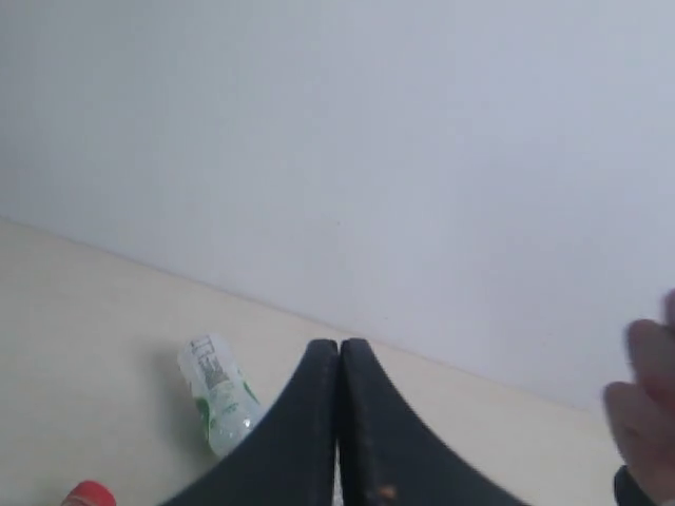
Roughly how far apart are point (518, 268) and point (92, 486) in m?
0.510

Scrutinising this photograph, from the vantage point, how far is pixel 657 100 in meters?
0.527

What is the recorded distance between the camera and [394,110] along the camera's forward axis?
0.625 m

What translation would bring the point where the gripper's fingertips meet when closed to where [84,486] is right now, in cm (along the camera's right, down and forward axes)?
(-21.2, 17.9, 32.0)

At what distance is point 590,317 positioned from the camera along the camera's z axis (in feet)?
2.119

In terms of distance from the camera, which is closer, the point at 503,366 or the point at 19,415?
the point at 19,415

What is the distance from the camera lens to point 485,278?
2.205 ft

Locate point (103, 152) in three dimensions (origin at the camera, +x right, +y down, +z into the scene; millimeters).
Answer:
(-359, -125, 810)

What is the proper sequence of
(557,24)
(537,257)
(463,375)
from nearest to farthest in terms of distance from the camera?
(557,24)
(537,257)
(463,375)

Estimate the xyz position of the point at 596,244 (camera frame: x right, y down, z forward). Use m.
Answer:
(0.302, 0.013, 0.607)

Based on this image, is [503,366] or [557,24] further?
[503,366]

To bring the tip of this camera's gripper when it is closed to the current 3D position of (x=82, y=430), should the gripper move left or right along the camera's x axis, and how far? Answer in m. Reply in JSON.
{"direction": "left", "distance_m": 0.271}

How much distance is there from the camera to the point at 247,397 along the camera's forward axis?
55.5 cm

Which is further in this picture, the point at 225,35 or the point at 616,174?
the point at 225,35

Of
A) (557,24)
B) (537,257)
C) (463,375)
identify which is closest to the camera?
(557,24)

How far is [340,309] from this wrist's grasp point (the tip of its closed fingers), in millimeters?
658

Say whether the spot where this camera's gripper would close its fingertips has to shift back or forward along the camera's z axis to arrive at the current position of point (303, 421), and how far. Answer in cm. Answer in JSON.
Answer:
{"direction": "back", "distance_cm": 3.8}

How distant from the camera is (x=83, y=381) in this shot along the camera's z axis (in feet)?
2.048

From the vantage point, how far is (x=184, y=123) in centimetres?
73.9

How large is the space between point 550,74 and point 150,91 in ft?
1.712

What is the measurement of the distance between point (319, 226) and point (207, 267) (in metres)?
0.219

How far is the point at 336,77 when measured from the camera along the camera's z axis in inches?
24.98

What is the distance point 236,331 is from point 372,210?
266 millimetres

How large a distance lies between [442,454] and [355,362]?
32 mm

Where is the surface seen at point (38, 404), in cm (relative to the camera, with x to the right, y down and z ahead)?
(-32.9, 19.0, 58.1)

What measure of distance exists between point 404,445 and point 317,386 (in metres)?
0.022

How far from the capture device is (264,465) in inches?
2.72
